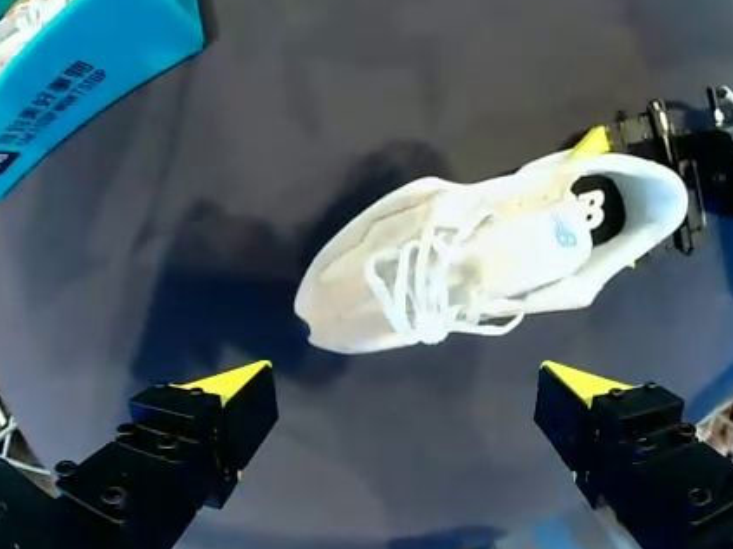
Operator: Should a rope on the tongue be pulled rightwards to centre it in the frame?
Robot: no
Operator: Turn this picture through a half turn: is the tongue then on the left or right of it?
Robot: left
